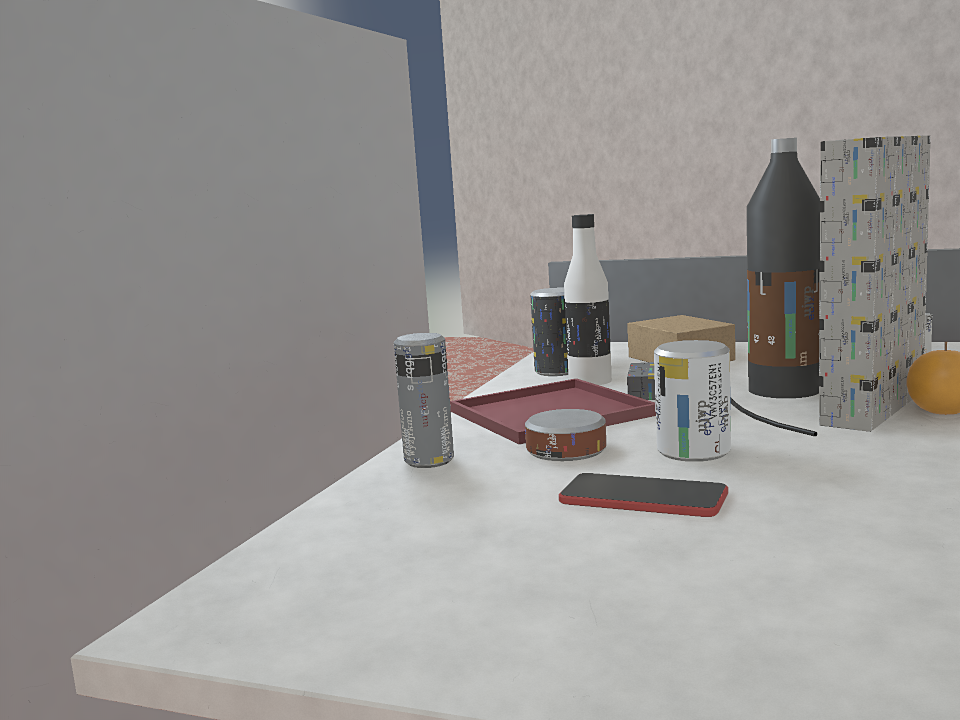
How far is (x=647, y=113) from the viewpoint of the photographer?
440.8 cm

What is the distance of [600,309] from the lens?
1235 mm

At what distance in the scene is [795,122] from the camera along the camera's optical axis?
3.705 metres

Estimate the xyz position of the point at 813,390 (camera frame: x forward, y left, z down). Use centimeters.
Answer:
(112.0, -40.9, 3.7)

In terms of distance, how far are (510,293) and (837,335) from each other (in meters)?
4.722

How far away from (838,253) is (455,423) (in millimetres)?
471

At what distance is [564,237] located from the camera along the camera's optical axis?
511.5 centimetres

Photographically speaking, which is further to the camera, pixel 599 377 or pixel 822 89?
pixel 822 89

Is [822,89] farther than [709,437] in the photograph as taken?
Yes

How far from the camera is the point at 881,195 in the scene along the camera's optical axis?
0.927 m

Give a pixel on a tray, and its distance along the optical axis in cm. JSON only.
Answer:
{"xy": [532, 400], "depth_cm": 118.1}

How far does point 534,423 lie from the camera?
3.122 ft

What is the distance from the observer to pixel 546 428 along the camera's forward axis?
0.933 meters

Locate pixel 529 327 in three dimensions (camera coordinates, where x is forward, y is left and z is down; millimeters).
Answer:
(5550, -301, -198)

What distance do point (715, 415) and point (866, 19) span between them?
3050 millimetres

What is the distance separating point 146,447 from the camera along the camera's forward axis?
99.7cm

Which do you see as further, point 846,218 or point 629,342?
point 629,342

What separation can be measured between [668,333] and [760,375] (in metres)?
0.210
